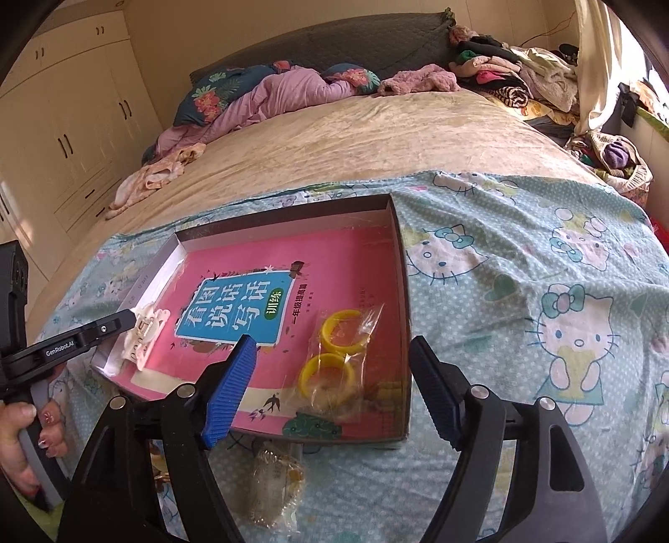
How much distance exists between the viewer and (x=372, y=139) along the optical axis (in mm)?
515

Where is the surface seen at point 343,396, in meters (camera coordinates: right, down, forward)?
(0.007, 0.074, 0.144)

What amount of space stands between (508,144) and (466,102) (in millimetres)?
536

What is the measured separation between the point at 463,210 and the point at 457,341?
165 millimetres

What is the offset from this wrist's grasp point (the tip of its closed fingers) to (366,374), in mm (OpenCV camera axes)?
(21, 29, 31)

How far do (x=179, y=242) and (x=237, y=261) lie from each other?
0.12 meters

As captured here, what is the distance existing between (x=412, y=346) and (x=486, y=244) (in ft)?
0.56

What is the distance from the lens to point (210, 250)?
0.32 m

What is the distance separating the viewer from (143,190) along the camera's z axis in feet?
2.56

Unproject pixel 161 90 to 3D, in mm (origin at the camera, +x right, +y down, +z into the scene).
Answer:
(-1782, -1928, 1694)

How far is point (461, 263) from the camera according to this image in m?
0.21

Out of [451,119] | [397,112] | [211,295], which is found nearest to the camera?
[211,295]

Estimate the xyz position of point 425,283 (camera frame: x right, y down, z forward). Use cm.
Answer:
(7.8, 0.8, 20.7)

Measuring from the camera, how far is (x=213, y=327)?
0.22 m

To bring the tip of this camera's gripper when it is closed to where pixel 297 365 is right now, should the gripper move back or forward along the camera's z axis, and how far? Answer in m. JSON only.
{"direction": "forward", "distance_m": 0.048}

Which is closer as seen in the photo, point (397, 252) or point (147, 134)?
point (397, 252)

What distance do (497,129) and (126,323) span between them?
2.617 feet

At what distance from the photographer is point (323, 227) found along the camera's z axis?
0.28m

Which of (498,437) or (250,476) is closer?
(498,437)

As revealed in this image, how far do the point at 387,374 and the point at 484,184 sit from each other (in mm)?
285

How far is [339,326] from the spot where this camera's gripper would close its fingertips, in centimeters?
4.8

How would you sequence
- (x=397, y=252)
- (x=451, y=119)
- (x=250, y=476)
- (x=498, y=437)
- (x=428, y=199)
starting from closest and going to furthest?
(x=498, y=437) < (x=250, y=476) < (x=397, y=252) < (x=428, y=199) < (x=451, y=119)

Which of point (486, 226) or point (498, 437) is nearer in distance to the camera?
point (498, 437)

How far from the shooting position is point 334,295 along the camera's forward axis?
217 mm

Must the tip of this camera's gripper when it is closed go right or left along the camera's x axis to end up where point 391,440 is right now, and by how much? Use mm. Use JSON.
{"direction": "right", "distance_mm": 26}

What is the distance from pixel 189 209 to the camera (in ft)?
1.54

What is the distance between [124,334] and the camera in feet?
0.68
